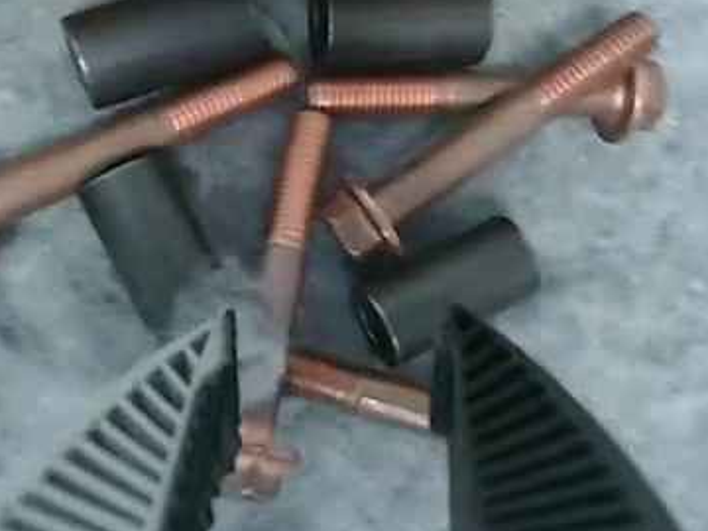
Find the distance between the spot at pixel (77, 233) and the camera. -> 17.7cm
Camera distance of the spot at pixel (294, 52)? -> 18.5cm
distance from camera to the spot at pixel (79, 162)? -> 16.7cm
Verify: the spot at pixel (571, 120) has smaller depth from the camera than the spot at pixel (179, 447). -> no
